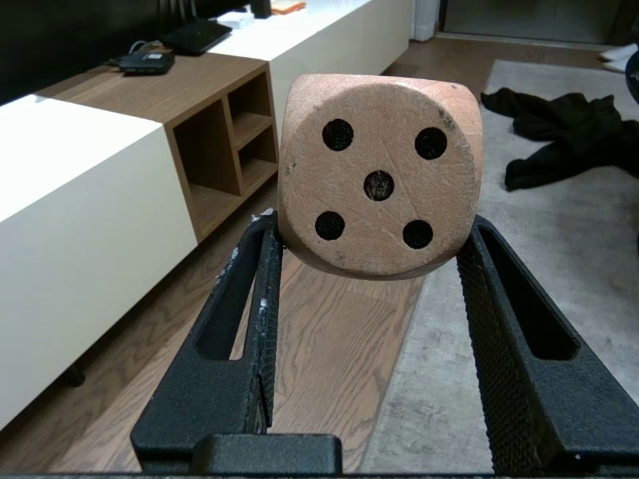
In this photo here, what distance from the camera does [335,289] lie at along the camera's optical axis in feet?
3.357

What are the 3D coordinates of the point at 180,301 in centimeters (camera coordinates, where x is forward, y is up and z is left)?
(102.2, -14.3, 32.6)

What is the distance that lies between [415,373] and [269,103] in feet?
2.421

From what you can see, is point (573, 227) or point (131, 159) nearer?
point (131, 159)

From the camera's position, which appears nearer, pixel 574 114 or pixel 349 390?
pixel 349 390

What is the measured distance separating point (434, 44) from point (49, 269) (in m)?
2.225

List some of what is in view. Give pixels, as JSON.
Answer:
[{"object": "tan die", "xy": [379, 174]}]

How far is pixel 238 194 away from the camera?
1.112m

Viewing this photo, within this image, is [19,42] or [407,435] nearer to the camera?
[407,435]

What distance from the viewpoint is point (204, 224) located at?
3.364 ft

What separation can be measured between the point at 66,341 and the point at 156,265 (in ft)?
0.696

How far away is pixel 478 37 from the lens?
2.378 metres

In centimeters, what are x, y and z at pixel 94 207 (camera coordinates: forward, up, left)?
(71.0, 5.1, 36.5)

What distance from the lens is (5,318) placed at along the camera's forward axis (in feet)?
2.070

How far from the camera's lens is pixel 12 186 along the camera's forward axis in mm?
650

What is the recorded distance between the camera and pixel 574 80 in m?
1.909

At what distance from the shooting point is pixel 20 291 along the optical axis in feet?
2.093

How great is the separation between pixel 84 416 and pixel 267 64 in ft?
2.801
